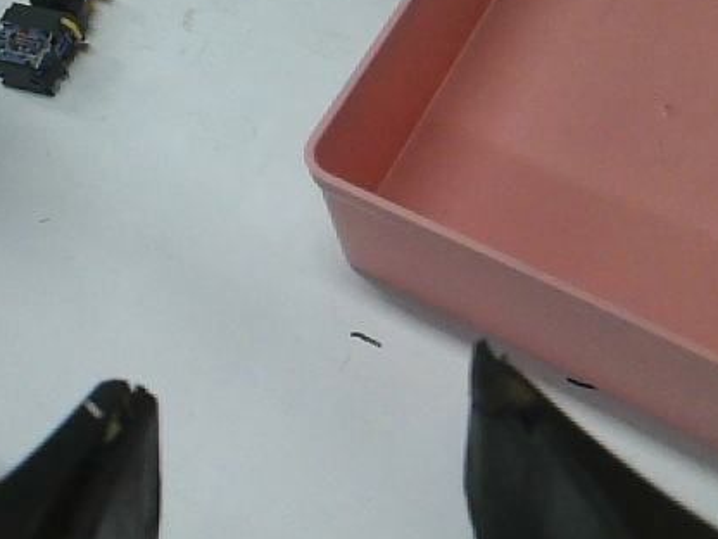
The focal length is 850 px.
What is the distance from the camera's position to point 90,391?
0.39 metres

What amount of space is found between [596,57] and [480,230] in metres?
0.12

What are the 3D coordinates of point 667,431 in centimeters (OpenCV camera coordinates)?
(13.0, 6.8, 38.4)

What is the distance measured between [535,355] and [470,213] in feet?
0.25

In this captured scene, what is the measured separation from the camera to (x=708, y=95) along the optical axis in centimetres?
44.6

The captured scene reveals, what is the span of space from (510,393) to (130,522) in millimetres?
47

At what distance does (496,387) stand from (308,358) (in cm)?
29.6

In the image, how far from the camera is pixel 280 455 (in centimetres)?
38.2

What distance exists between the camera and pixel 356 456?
0.38 meters

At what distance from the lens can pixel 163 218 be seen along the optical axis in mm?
429

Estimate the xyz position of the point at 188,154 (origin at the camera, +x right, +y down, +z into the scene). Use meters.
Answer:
(-0.090, -0.061, 0.443)

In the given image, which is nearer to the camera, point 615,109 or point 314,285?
point 314,285

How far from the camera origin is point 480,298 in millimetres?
357

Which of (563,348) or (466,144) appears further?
(466,144)

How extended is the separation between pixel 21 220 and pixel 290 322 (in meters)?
0.15

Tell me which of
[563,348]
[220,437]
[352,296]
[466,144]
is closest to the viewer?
[563,348]

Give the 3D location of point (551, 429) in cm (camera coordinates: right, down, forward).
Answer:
(2.0, 1.7, 9.5)

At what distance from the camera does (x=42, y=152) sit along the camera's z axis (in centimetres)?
44.5

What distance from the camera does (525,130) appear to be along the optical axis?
43.9cm

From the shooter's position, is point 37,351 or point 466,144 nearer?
point 37,351

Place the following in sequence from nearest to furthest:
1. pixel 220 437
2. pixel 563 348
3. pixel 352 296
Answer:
pixel 563 348, pixel 220 437, pixel 352 296

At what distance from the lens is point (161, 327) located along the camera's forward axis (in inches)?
15.96

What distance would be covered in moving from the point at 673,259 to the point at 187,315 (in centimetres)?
23.0
